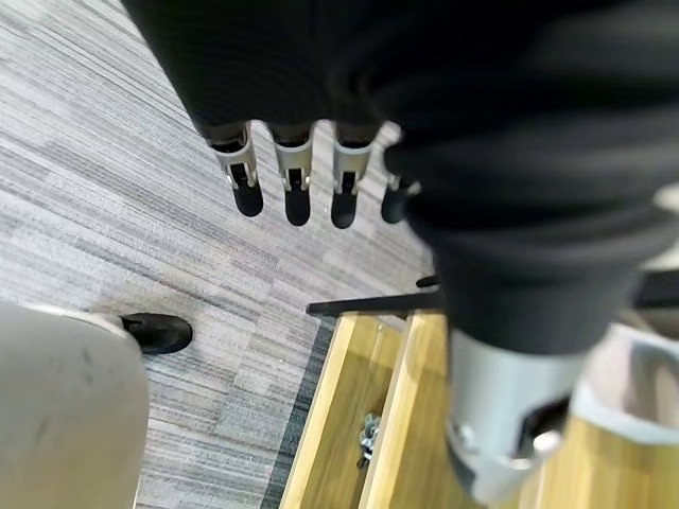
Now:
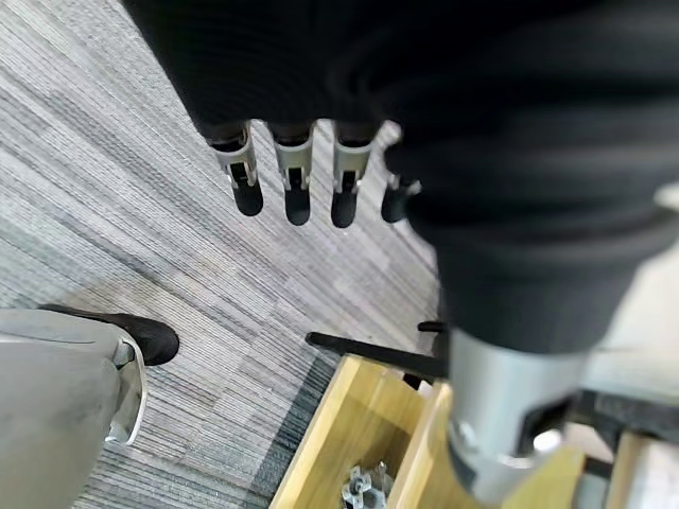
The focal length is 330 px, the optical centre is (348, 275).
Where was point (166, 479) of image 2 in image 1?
[203, 448]
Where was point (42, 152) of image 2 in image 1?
[48, 191]
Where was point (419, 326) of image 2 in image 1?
[417, 283]
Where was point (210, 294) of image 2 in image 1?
[211, 285]
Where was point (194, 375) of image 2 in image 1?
[211, 357]
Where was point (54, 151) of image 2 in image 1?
[57, 188]
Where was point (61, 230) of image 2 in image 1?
[76, 253]
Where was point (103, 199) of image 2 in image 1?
[104, 221]
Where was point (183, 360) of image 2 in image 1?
[198, 345]
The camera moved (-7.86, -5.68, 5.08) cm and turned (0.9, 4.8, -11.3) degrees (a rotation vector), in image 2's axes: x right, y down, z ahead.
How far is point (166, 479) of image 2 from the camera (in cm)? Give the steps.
Match in image 1: (203, 448)
Lens distortion: small
With the camera's turn undone = (203, 448) rotated by (-0.9, -4.8, 11.3) degrees = (133, 426)
Parallax in y = 426 − 479 = -53 px
Pixels from centre = 426 − 275 = 151 px
Depth = (focal length × move down − pixels from centre × move ahead) ÷ parallax = (330 × (-5.68) − 151 × 5.08) ÷ (-53) = (-1874.4 − 767.08) ÷ (-53) = -2641.48 ÷ (-53) = 49.8 cm
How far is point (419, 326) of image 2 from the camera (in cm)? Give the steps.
Match in image 1: (417, 283)
Lens distortion: small
With the camera's turn undone = (417, 283) rotated by (-0.9, -4.8, 11.3) degrees = (385, 299)
Parallax in x = 385 − 419 = -34 px
Pixels from centre = 385 − 348 = 37 px
Depth = (focal length × move right − pixels from centre × move ahead) ÷ parallax = (330 × (-7.86) − 37 × 5.08) ÷ (-34) = (-2593.8 − 187.96) ÷ (-34) = -2781.76 ÷ (-34) = 81.8 cm
